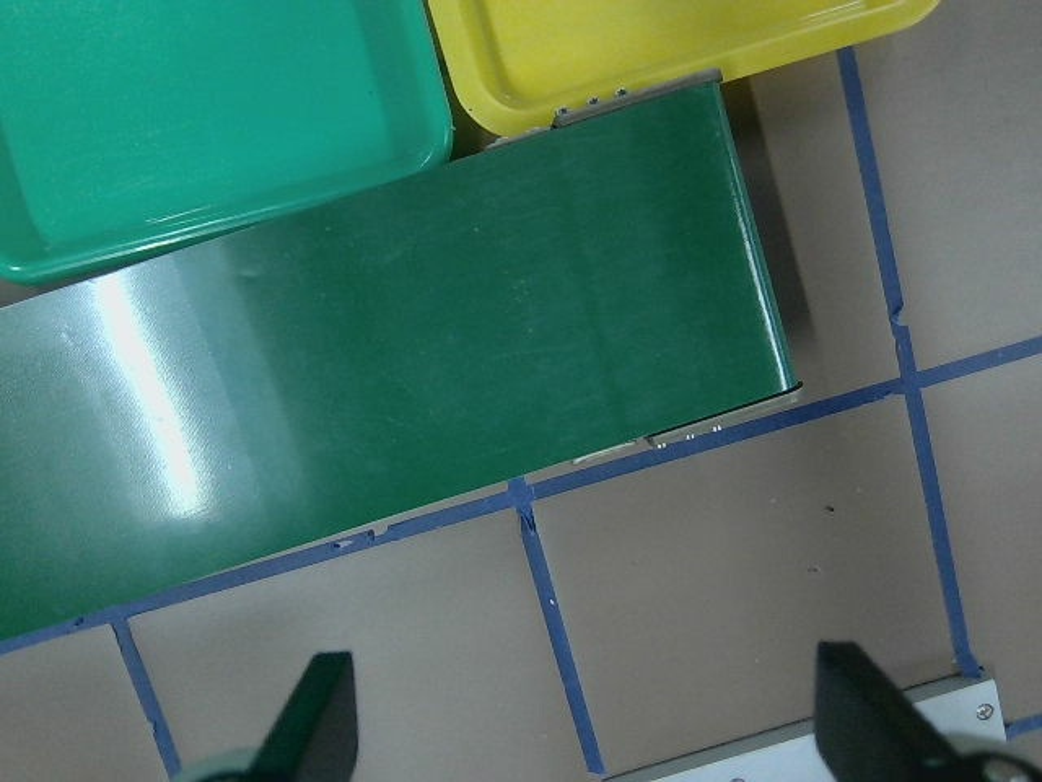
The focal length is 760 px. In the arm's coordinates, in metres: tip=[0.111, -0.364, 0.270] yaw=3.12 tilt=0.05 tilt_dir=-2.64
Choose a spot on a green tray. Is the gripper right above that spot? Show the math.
Green tray: pixel (168, 123)
Where the gripper would land: (531, 475)
Error right in the image ≈ -0.185 m
Error up in the image ≈ 0.182 m
Image right, in the arm's axes = (cos(yaw), sin(yaw)) = (cos(3.12), sin(3.12)) = (-1.000, 0.022)
Image up, in the arm's axes = (-sin(yaw), cos(yaw)) = (-0.022, -1.000)
Move = error right × image right + error up × image up = -0.185 × (-1.000, 0.022) + 0.182 × (-0.022, -1.000) = (0.181, -0.186) m
Target = tip + move = (0.111, -0.364) + (0.181, -0.186) = (0.292, -0.550) m
Length of the move = √(0.181² + (-0.186)²) = 0.260 m
Lined up (within 0.02 m)? 0.260 ≥ 0.02, so no
